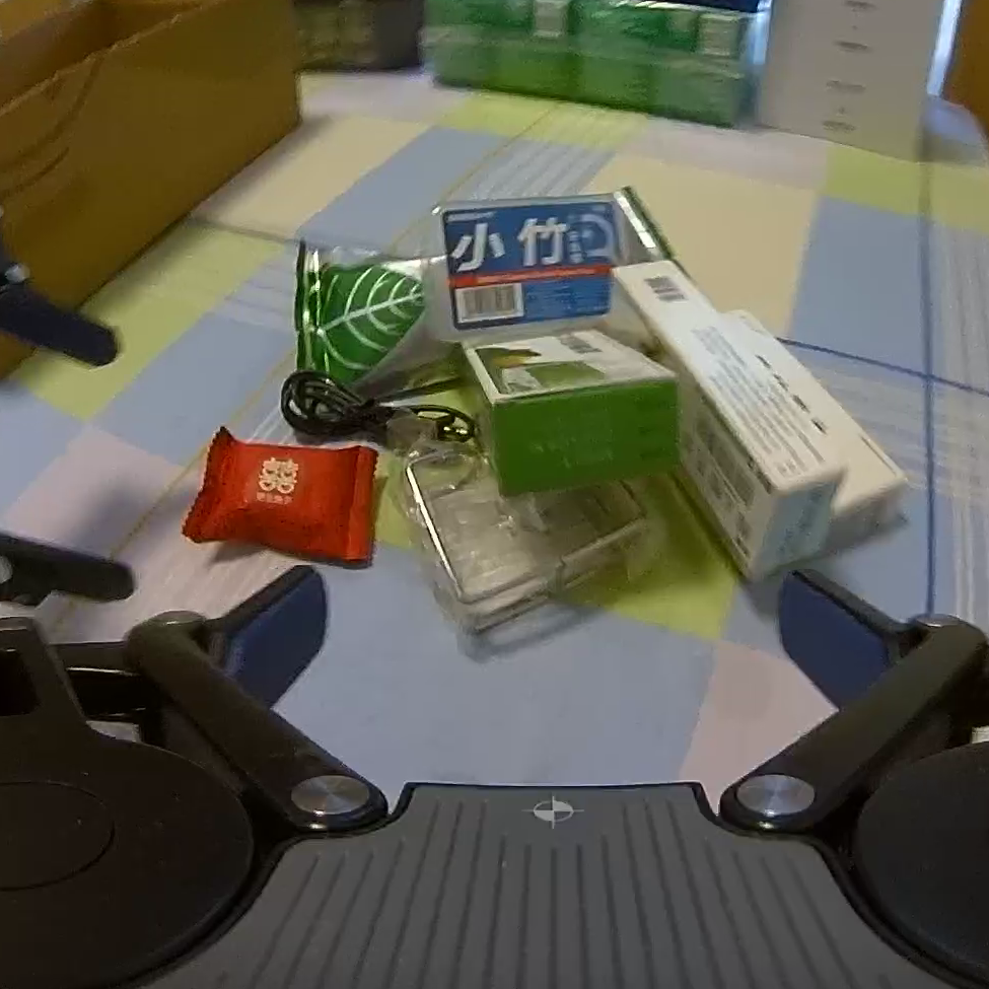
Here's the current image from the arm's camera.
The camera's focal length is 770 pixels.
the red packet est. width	3.8 cm
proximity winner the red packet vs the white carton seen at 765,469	the white carton
